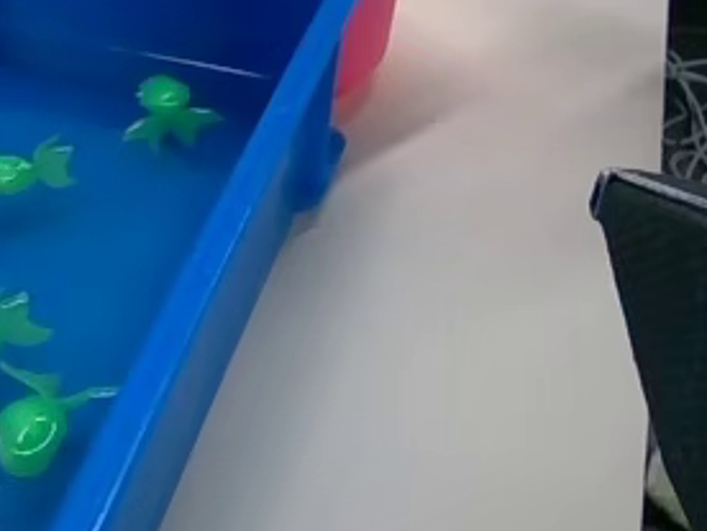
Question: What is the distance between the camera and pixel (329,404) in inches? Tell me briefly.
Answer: Roughly 11.2 inches.

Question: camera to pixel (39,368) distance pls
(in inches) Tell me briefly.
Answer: Approximately 10.4 inches.

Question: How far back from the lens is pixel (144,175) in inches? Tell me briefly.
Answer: It's 13.3 inches away.

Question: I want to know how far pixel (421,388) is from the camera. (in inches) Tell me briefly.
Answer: Depth: 11.6 inches.

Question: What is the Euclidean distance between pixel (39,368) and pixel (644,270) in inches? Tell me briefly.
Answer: It's about 7.9 inches.

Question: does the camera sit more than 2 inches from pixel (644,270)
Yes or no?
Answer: yes

